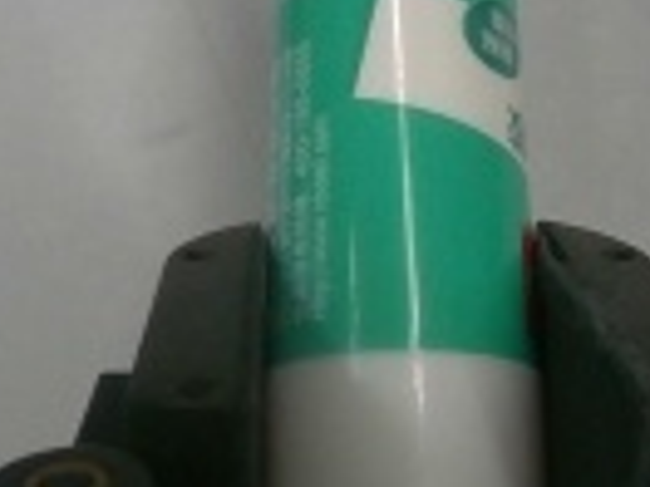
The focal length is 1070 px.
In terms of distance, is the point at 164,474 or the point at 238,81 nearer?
the point at 164,474

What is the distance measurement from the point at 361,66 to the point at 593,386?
0.03 m

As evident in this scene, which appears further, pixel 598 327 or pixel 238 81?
pixel 238 81

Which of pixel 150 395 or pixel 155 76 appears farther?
pixel 155 76

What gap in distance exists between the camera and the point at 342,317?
0.08 meters

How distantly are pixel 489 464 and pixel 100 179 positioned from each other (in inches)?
3.54

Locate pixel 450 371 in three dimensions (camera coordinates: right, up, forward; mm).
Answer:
(9, -9, 76)

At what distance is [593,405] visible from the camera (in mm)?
75

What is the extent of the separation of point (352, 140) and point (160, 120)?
0.247 feet

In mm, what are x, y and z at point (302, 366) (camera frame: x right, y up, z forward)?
(-2, -9, 79)

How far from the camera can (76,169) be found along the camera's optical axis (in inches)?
5.95

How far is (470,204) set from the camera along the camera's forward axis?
0.08 metres

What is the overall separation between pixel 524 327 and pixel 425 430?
13 millimetres

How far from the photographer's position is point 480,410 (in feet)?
0.25

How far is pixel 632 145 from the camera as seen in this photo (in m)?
0.15

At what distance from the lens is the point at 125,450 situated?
6.9 centimetres

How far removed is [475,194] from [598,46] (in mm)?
80

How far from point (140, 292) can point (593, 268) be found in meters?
0.08

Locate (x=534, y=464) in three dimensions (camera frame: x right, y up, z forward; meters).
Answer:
(0.015, -0.016, 0.079)

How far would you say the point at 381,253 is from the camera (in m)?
0.08

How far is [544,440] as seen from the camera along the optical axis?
81 millimetres
